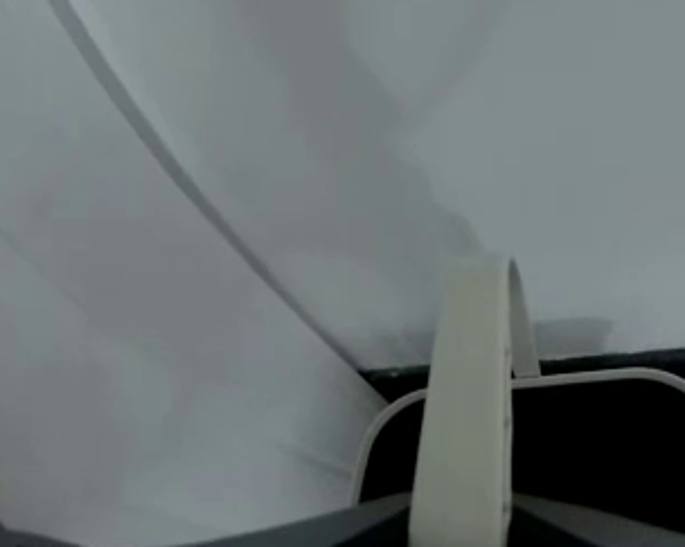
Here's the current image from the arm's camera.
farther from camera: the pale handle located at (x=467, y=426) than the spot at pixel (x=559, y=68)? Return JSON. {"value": false}
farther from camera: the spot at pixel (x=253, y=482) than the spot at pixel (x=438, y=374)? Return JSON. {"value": true}
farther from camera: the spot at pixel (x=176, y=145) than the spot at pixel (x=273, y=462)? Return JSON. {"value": false}
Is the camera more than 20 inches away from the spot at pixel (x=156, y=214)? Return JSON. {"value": false}
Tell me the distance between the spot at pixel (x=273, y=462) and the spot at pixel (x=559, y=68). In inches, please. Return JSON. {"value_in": 13.8}
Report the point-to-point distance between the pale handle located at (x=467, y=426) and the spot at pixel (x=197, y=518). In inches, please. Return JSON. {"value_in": 9.4}
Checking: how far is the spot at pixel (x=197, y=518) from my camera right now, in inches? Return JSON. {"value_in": 8.4}
